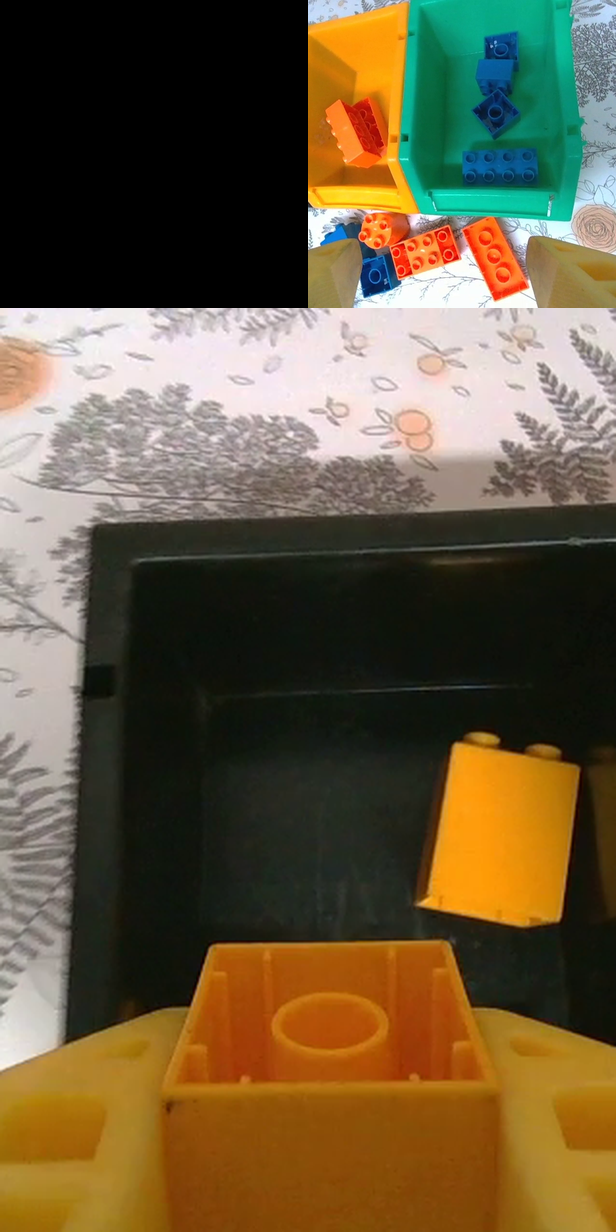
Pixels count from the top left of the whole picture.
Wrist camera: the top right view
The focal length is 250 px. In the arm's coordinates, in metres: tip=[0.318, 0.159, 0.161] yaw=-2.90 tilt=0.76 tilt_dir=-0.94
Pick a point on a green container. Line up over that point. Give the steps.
Green container: at (426, 96)
Where the gripper would land: (495, 231)
Offset right in the image ≈ -0.043 m
Offset up in the image ≈ 0.111 m
Image right, in the arm's axes = (cos(yaw), sin(yaw)) = (cos(-2.90), sin(-2.90)) = (-0.971, -0.239)
Image up, in the arm's axes = (-sin(yaw), cos(yaw)) = (0.239, -0.971)
Move = offset right × image right + offset up × image up = -0.043 × (-0.971, -0.239) + 0.111 × (0.239, -0.971) = (0.068, -0.098) m
New position = tip + move = (0.318, 0.159) + (0.068, -0.098) = (0.386, 0.061) m
Length of the move = √(0.068² + (-0.098)²) = 0.119 m
Lined up before the move (within 0.02 m)? 0.119 ≥ 0.02, so no
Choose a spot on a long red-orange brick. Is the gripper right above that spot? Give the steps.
Long red-orange brick: at (495, 257)
Where the gripper would land: (495, 231)
Offset right in the image ≈ -0.002 m
Offset up in the image ≈ -0.021 m
Image right, in the arm's axes = (cos(yaw), sin(yaw)) = (cos(-2.90), sin(-2.90)) = (-0.971, -0.239)
Image up, in the arm's axes = (-sin(yaw), cos(yaw)) = (0.239, -0.971)
Move = offset right × image right + offset up × image up = -0.002 × (-0.971, -0.239) + (-0.021) × (0.239, -0.971) = (-0.003, 0.021) m
New position = tip + move = (0.318, 0.159) + (-0.003, 0.021) = (0.315, 0.180) m
Length of the move = √((-0.003)² + 0.021²) = 0.021 m
Lined up (within 0.02 m)? 0.021 ≥ 0.02, so no
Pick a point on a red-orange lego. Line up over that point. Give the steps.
Red-orange lego: at (355, 132)
Where the gripper would land: (495, 231)
Offset right in the image ≈ -0.116 m
Offset up in the image ≈ 0.092 m
Image right, in the arm's axes = (cos(yaw), sin(yaw)) = (cos(-2.90), sin(-2.90)) = (-0.971, -0.239)
Image up, in the arm's axes = (-sin(yaw), cos(yaw)) = (0.239, -0.971)
Move = offset right × image right + offset up × image up = -0.116 × (-0.971, -0.239) + 0.092 × (0.239, -0.971) = (0.135, -0.062) m
New position = tip + move = (0.318, 0.159) + (0.135, -0.062) = (0.453, 0.097) m
Length of the move = √(0.135² + (-0.062)²) = 0.149 m
Lined up before the move (within 0.02 m)? 0.149 ≥ 0.02, so no
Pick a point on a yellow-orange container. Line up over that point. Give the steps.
Yellow-orange container: at (336, 52)
Where the gripper would land: (495, 231)
Offset right in the image ≈ -0.150 m
Offset up in the image ≈ 0.188 m
Image right, in the arm's axes = (cos(yaw), sin(yaw)) = (cos(-2.90), sin(-2.90)) = (-0.971, -0.239)
Image up, in the arm's axes = (-sin(yaw), cos(yaw)) = (0.239, -0.971)
Move = offset right × image right + offset up × image up = -0.150 × (-0.971, -0.239) + 0.188 × (0.239, -0.971) = (0.191, -0.147) m
New position = tip + move = (0.318, 0.159) + (0.191, -0.147) = (0.509, 0.012) m
Length of the move = √(0.191² + (-0.147)²) = 0.241 m
Lined up before the move (within 0.02 m)? 0.241 ≥ 0.02, so no
